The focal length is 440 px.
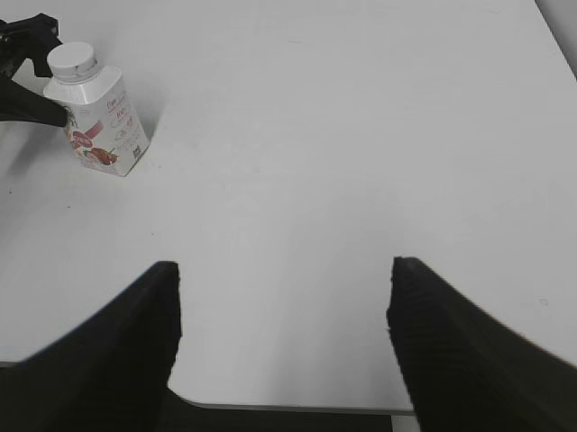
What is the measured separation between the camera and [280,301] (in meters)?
0.372

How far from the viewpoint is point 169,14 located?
63.8 cm

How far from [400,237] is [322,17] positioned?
0.364 meters

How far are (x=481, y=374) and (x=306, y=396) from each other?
0.283 meters

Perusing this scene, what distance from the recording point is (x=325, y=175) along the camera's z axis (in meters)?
0.452

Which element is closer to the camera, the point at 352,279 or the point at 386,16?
the point at 352,279

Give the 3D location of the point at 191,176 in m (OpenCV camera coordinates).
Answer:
(-0.102, -0.024, 0.458)

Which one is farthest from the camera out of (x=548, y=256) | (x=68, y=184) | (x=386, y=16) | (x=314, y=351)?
(x=386, y=16)

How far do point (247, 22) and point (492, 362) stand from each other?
621mm

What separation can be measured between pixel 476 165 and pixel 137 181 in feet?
1.137

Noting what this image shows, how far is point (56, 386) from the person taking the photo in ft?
0.218

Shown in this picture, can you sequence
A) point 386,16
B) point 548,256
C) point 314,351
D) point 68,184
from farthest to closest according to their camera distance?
1. point 386,16
2. point 68,184
3. point 548,256
4. point 314,351

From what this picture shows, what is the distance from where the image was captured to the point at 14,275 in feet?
1.299

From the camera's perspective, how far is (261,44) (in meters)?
0.588

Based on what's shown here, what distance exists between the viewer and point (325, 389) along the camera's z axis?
0.330m

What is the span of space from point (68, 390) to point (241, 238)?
0.346 metres

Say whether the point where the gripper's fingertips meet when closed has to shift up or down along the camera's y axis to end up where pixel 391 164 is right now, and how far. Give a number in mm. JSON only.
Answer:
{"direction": "up", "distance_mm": 62}

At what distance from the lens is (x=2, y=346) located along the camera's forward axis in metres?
0.358

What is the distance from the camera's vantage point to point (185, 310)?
0.371m

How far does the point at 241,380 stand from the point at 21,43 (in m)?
0.367

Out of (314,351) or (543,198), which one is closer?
(314,351)

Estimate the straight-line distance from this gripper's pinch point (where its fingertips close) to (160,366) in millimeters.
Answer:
37

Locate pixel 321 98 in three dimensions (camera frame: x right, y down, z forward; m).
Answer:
(0.036, -0.119, 0.521)

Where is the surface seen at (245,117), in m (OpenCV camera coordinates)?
(-0.051, -0.094, 0.508)

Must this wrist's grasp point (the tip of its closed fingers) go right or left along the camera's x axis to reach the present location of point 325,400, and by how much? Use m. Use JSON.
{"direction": "right", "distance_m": 0.027}

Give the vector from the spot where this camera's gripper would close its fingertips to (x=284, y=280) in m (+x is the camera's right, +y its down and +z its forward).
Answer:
(-0.004, 0.045, 0.263)

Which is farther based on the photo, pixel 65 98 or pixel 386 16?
pixel 386 16
